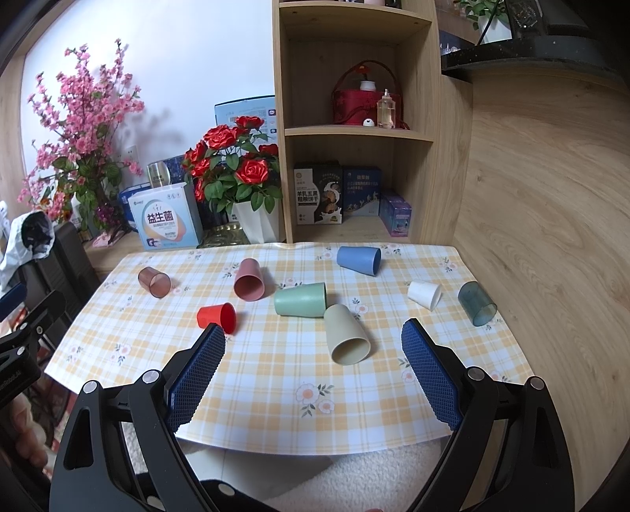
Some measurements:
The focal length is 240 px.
[request] is pixel (410, 290) behind pixel (468, 267) depth-wise
Return a boolean.
[reply] False
[request] I need to know which of pixel (265, 115) and pixel (441, 266) is farther from the camera.
[reply] pixel (265, 115)
[request] how far away is pixel (282, 227) from the camera in this shot
I need it in inches.
[reply] 30.3
[request] Give the depth of pixel (369, 80) relative to the camera. I need it in inches.
[reply] 27.4
[request] the depth at pixel (241, 288)? I need it in inches.
[reply] 22.0
